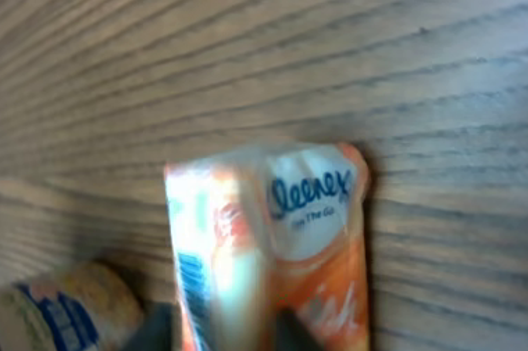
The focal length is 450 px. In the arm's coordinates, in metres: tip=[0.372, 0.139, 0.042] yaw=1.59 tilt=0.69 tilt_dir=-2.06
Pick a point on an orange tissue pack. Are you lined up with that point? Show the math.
Orange tissue pack: at (316, 247)
Going straight down, the gripper lands at: (227, 327)
Gap right in the image ≈ 0.010 m
Gap up in the image ≈ 0.015 m
Image right, in the arm's axes = (cos(yaw), sin(yaw)) = (cos(1.59), sin(1.59)) = (-0.019, 1.000)
Image up, in the arm's axes = (-sin(yaw), cos(yaw)) = (-1.000, -0.019)
Move = gap right × image right + gap up × image up = 0.010 × (-0.019, 1.000) + 0.015 × (-1.000, -0.019) = (-0.015, 0.010) m
New position = tip + move = (0.372, 0.139) + (-0.015, 0.010) = (0.357, 0.149) m
Distance to move = √((-0.015)² + 0.010²) = 0.018 m
Lined up (within 0.02 m)? 0.018 < 0.02, so yes
